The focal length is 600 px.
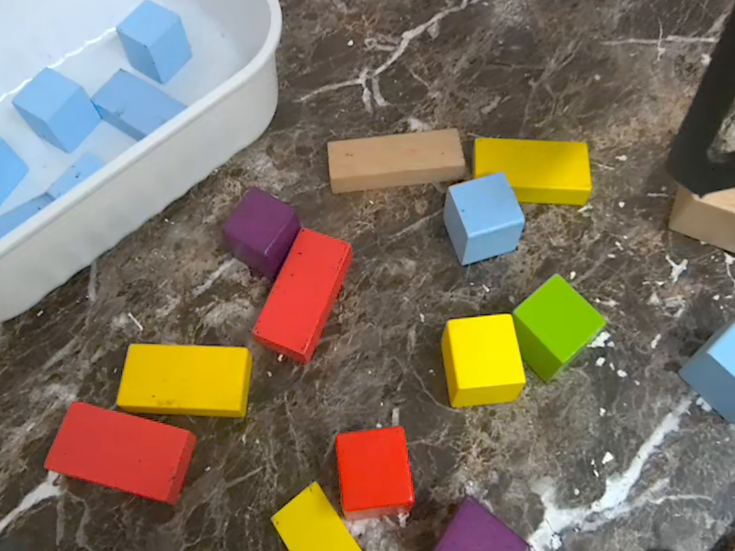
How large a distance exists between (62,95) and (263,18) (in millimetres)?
126

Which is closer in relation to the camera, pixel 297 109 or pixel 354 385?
pixel 354 385

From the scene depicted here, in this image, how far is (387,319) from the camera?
1.020ft

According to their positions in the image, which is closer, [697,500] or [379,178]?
[697,500]

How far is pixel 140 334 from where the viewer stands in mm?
311

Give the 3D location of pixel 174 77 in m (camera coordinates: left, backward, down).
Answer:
(0.126, -0.379, -0.121)

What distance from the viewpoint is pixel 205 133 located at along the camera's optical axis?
0.309 meters

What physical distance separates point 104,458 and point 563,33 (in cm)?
35.0

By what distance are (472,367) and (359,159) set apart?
0.420ft

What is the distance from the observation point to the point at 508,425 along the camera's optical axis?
0.945ft

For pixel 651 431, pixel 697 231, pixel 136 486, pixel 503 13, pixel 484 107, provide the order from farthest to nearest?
pixel 503 13
pixel 484 107
pixel 697 231
pixel 651 431
pixel 136 486

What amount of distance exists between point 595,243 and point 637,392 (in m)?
0.075

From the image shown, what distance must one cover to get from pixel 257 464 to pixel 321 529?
0.043 metres

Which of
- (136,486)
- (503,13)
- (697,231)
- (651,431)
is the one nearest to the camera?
(136,486)

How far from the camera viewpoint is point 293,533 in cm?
25.9

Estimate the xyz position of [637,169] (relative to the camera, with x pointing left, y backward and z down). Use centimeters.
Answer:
(-15.1, -34.5, -5.7)

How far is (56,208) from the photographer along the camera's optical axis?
26.5cm

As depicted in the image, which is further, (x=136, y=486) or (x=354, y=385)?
(x=354, y=385)

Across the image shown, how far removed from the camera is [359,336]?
0.308m

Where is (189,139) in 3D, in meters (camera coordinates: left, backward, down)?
(0.092, -0.301, -0.066)

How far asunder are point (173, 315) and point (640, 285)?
0.792 ft

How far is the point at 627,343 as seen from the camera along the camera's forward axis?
0.997 feet

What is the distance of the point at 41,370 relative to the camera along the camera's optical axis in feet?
0.995
